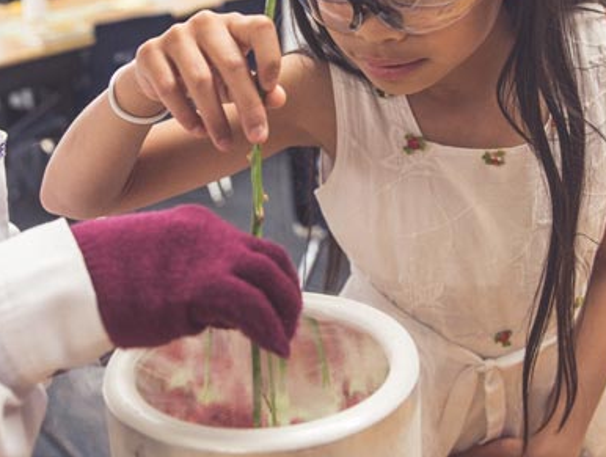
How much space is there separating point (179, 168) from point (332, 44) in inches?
9.3

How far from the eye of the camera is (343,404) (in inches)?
29.9

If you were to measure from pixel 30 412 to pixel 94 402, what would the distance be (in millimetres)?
213

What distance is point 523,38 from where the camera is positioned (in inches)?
44.0

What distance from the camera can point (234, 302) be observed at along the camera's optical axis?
606 millimetres

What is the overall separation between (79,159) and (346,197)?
1.05 feet

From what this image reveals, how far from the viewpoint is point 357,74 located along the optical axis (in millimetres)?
1179

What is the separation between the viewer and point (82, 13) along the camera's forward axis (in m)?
4.92

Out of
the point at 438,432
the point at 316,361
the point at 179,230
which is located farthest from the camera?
the point at 438,432

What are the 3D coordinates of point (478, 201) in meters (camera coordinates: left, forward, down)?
(-0.20, 1.16, -0.03)

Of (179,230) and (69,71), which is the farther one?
(69,71)

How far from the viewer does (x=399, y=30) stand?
3.19 ft

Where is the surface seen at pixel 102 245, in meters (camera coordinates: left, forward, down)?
(0.13, 0.65, 0.01)

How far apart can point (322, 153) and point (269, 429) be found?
700 mm

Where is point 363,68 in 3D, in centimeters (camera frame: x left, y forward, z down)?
(-7, 106, -17)

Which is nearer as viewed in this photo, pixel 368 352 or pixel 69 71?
pixel 368 352

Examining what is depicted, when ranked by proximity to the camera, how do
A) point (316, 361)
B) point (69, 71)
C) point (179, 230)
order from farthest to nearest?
point (69, 71) > point (316, 361) > point (179, 230)

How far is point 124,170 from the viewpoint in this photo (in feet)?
3.60

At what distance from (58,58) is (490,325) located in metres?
3.54

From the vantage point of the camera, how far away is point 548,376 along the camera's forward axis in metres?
1.21

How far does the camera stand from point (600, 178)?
1.18m

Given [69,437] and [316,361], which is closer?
[316,361]

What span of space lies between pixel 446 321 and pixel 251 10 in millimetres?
3477
